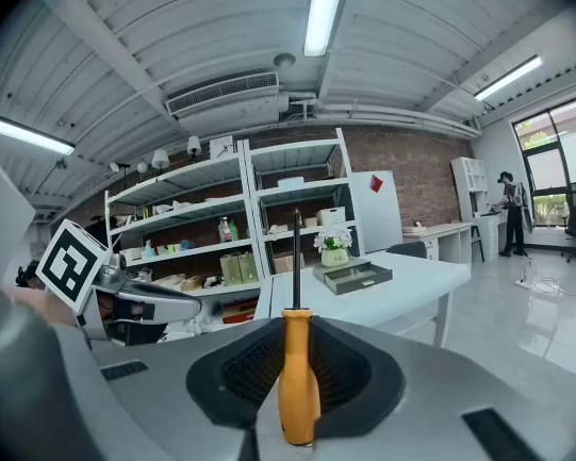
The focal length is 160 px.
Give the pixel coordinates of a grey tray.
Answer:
[358,277]

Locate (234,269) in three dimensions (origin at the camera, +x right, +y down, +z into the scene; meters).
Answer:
(-0.513, 0.374, 1.487)

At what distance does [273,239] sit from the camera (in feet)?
4.783

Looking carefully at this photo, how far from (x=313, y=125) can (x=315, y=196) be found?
111.0 cm

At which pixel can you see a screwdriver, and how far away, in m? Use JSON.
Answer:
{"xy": [297, 383], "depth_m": 0.089}

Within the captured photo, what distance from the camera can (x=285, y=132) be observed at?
2.132m

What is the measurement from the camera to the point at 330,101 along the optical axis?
2029 millimetres

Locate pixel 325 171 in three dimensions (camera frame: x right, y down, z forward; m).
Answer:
(0.500, -0.801, 2.102)

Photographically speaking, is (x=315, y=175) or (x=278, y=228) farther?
(x=315, y=175)

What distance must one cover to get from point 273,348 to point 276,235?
1.371 meters

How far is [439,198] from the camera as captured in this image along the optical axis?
7.126 feet

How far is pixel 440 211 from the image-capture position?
2166 millimetres

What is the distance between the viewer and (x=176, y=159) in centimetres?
209.3

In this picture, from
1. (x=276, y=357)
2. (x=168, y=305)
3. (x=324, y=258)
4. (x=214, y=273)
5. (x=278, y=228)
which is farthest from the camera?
(x=214, y=273)

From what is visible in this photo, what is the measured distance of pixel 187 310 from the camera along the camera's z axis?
0.169 metres

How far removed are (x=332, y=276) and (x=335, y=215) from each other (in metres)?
0.928

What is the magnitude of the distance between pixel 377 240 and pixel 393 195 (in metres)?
0.527

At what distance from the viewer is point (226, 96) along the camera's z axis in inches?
56.53

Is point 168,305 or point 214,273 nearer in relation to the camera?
point 168,305
